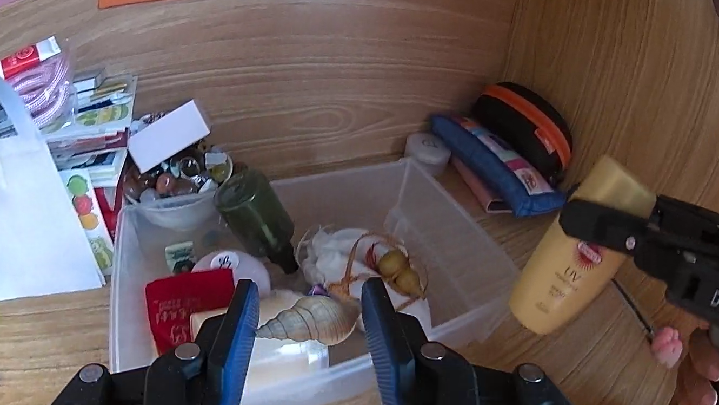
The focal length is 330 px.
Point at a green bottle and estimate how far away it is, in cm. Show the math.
Pixel: (258, 217)
Edge pixels: (238, 239), (285, 209)
Apparent span = √((285 − 238)² + (239 − 209)²) = 56 px
Physical span ≈ 3.8 cm
Depth = focal length × physical span / apparent span = 330 × 3.8 / 56 = 22.4 cm
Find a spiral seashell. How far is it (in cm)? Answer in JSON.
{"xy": [312, 320], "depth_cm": 11.1}
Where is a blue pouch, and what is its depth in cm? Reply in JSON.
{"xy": [496, 169], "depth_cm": 34.4}
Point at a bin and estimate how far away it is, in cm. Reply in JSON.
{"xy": [469, 234], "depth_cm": 24.3}
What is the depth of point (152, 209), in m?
0.227
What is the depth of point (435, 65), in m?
0.396
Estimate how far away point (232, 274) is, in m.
0.206
